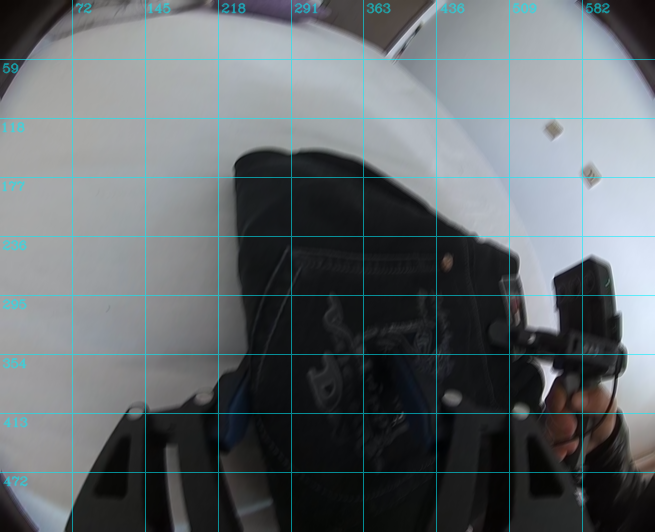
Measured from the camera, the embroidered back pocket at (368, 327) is 4.4 inches away.
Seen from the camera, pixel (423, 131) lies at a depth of 13.5 inches.
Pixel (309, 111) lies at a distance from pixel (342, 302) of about 8.7 inches.
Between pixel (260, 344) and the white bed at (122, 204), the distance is 4.6 inches.
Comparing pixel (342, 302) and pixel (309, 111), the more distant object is pixel (309, 111).
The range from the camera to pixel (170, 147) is 5.2 inches.
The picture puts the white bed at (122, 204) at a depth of 4.1 inches.
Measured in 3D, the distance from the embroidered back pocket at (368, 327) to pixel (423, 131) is 15.3 inches.
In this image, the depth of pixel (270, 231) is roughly 4.2 inches.
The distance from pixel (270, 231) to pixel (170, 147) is 4.5 inches.
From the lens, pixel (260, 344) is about 3.6 inches away.
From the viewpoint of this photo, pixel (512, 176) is 37.7 inches away.
